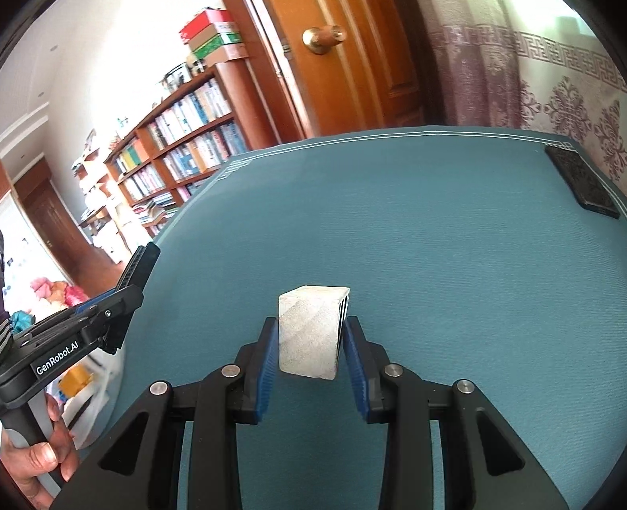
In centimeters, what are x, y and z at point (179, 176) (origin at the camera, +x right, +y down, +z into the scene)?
(-88.4, -52.8, 138.9)

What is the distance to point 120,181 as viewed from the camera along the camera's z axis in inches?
62.64

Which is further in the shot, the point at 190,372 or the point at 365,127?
the point at 365,127

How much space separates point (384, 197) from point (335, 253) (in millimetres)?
90

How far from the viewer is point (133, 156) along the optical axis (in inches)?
55.98

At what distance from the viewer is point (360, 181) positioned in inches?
11.21

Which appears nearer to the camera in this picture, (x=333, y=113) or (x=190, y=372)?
(x=190, y=372)

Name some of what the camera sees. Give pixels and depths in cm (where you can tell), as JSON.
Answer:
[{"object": "small pale block", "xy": [309, 334], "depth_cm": 11.0}, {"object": "dark phone", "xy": [582, 186]}]

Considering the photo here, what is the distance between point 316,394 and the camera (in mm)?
131

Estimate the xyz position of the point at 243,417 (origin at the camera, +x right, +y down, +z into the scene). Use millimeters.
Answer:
(-22, 50, 61)

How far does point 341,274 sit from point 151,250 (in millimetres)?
161

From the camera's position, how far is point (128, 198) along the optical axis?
172.6 cm

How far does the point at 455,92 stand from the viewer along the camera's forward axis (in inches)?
14.90

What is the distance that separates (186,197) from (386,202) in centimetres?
162.8

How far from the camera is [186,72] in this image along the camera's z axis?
3.051 feet

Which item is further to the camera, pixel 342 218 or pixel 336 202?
pixel 336 202

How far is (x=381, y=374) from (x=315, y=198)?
24.0cm

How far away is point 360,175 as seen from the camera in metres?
0.296
